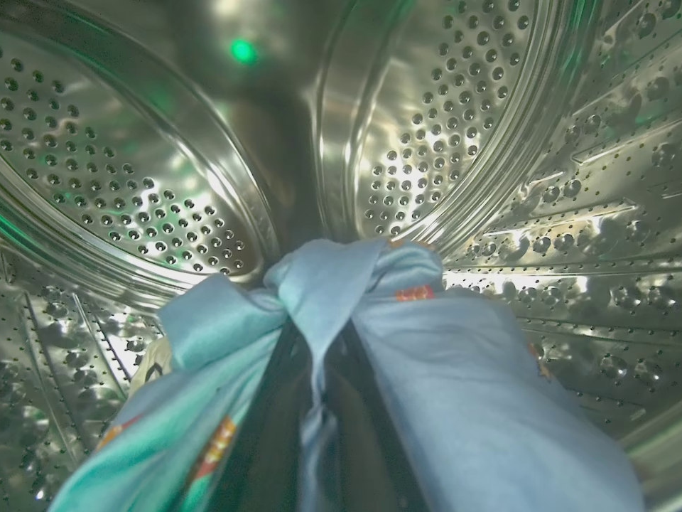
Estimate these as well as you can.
From where this photo was taken, how far away is the spot at pixel (x=558, y=213)? Reply in plain English.
=> Its depth is about 0.265 metres.
Could you figure out which of the spot at pixel (x=620, y=284) and the spot at pixel (x=486, y=168) is farther away? Reply in plain English.
=> That would be the spot at pixel (x=486, y=168).
How far does the spot at pixel (x=582, y=244) lie from the point of view of this shot? Reply in plain English.
=> I'd estimate 0.246 metres.
